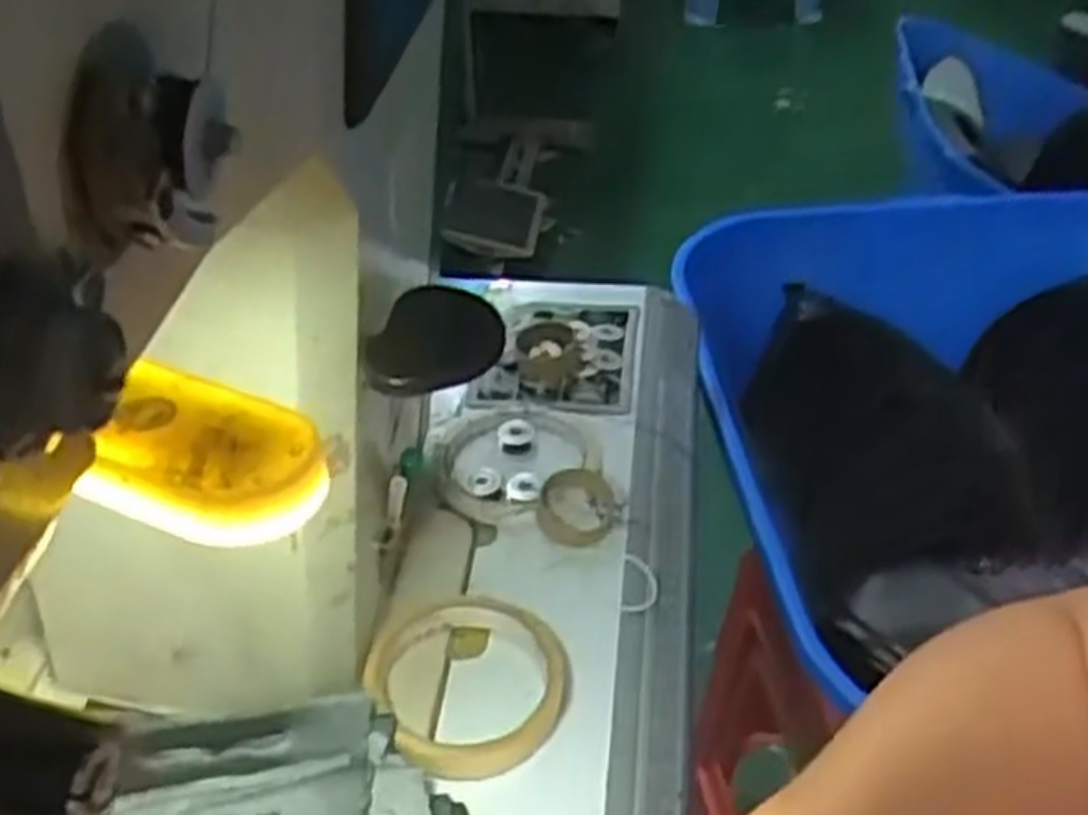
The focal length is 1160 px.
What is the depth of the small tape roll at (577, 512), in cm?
59.8
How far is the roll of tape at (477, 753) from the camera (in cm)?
52.1
